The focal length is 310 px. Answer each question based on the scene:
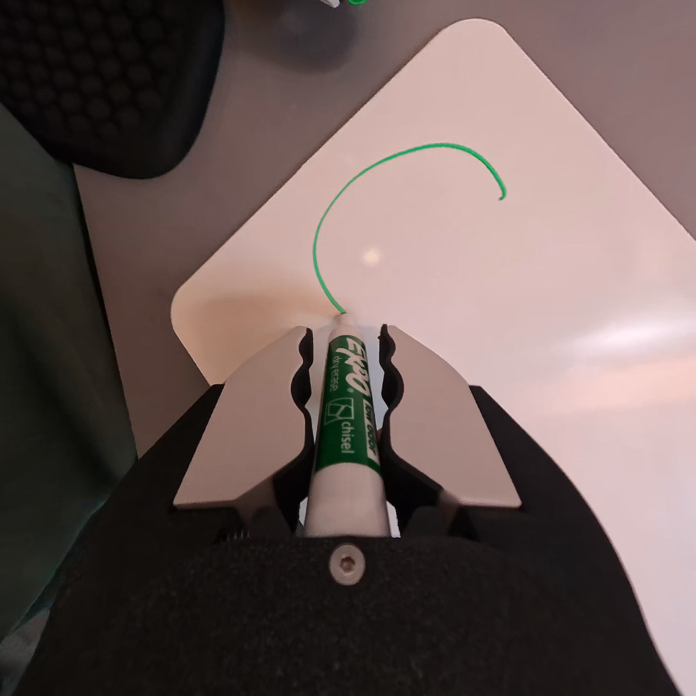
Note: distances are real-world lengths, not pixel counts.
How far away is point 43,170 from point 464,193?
0.26 metres

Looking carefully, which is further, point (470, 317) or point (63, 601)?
point (470, 317)

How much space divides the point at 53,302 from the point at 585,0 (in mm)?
318

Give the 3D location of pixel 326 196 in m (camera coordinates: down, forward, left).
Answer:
(-0.083, 0.166, 0.012)

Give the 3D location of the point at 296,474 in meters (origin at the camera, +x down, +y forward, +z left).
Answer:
(0.029, 0.070, 0.012)

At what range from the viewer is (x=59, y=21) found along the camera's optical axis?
0.593 ft

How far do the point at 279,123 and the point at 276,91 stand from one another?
18 mm

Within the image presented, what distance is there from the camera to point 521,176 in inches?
5.64

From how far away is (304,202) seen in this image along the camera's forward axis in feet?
0.56

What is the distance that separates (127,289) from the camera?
204 mm

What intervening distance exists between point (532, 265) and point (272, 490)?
147mm

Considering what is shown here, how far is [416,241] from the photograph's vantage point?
156 mm

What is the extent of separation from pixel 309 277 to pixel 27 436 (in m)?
0.18

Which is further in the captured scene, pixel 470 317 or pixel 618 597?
pixel 470 317

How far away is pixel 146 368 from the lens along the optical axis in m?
0.20

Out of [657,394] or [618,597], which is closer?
[618,597]

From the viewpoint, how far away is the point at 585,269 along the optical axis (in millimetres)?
139

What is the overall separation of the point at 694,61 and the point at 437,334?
0.493ft

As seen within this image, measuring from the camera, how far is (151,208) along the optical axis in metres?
0.20

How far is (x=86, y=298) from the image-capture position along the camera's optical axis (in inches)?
8.04

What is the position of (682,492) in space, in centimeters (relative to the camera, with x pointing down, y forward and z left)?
(6.3, 13.4, -14.6)

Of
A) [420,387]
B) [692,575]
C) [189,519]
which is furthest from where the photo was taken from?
[692,575]

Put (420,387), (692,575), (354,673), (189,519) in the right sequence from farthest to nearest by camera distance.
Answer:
(692,575), (420,387), (189,519), (354,673)
